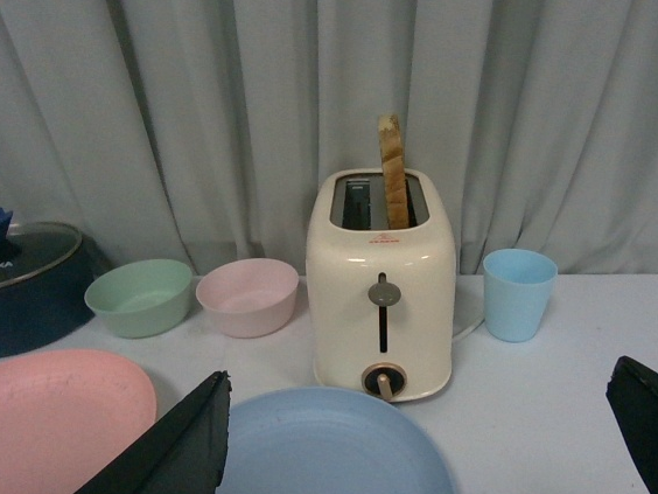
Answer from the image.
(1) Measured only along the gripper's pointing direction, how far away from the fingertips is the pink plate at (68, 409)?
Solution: 23.1 centimetres
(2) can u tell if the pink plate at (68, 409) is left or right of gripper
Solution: Left
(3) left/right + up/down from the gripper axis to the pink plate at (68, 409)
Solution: Left by 28.5 centimetres; down by 25.9 centimetres
